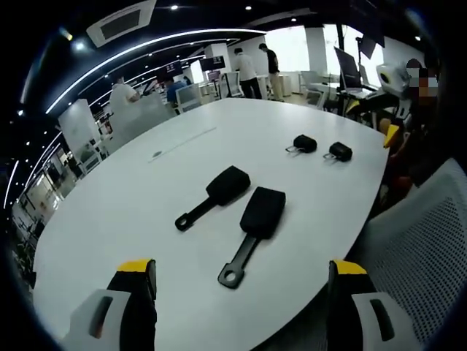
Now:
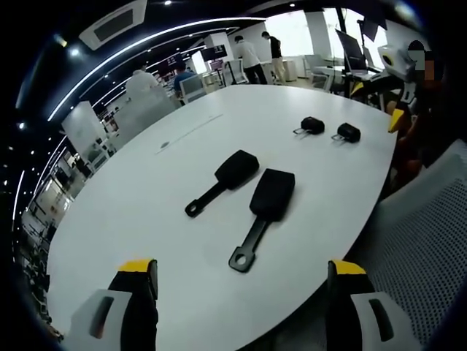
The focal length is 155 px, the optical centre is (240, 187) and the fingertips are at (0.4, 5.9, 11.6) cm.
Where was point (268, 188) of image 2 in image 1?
[258, 206]
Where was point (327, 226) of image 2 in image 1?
[317, 244]
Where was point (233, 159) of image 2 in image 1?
[224, 174]
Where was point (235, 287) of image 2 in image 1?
[224, 302]
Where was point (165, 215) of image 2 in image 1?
[155, 226]
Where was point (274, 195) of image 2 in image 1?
[265, 213]
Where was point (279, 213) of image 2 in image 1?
[269, 231]
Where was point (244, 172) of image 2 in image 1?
[236, 188]
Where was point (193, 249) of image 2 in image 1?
[182, 263]
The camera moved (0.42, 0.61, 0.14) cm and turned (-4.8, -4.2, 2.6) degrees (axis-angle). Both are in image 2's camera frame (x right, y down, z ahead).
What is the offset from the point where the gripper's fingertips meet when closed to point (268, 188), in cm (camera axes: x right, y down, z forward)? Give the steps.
In image 1: (258, 206)
Lens distortion: small
Corrected for the turn = (258, 206) rotated by (4.8, 4.2, -2.6) degrees = (270, 192)
Shift in y = 192 - 188 = 4 px, too small to triangulate
Depth by eye ~ 21.9 cm
Right of the camera = (x - centre x) * depth / focal length = (268 - 240) * 21.9 / 155 = 4.0 cm
Down from the camera = (y - centre y) * depth / focal length = (188 - 187) * 21.9 / 155 = 0.1 cm
Offset = (right, down, depth) - fingertips = (4.0, 0.1, 21.9) - (0.4, 5.9, 11.6) = (3.6, -5.8, 10.3) cm
Would closing now pinch that exact spot? no
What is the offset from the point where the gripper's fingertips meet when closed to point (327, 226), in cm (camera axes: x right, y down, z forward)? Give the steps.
In image 1: (317, 244)
Lens distortion: too large to triangulate
Depth by eye ~ 18.4 cm
Right of the camera ~ 12.0 cm
Down from the camera ~ 5.3 cm
Offset = (right, down, depth) - fingertips = (12.0, 5.3, 18.4) - (0.4, 5.9, 11.6) = (11.6, -0.6, 6.8) cm
Would closing now pinch that exact spot? no
